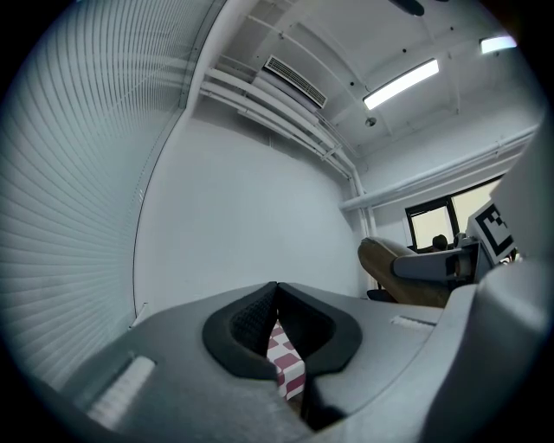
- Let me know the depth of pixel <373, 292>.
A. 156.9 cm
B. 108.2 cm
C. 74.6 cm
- A
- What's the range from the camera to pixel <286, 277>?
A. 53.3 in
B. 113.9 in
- A
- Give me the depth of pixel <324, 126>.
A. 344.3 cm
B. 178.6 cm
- B
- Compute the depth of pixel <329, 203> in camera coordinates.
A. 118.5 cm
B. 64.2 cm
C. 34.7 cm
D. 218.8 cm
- D
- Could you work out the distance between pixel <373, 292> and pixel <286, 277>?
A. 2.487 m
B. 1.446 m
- B
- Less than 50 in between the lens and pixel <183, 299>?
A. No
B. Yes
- B
